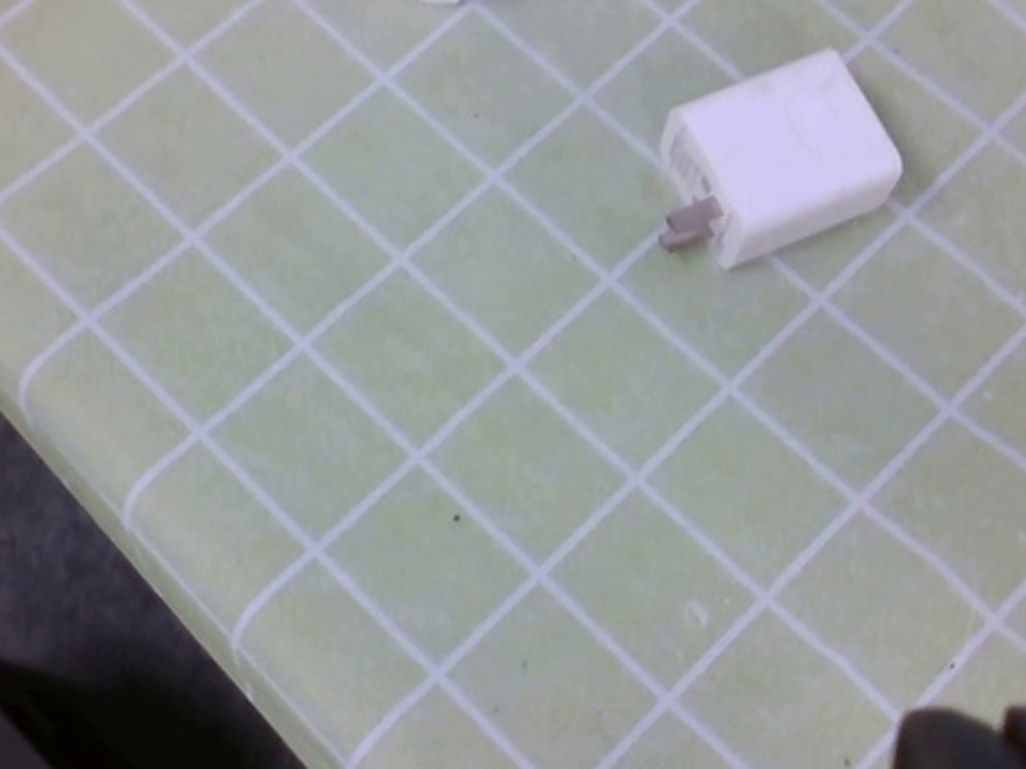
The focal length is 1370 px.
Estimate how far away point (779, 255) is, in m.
0.409
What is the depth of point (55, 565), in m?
1.055
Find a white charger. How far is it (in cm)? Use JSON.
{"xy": [776, 158], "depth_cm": 38.5}
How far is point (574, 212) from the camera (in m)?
0.412
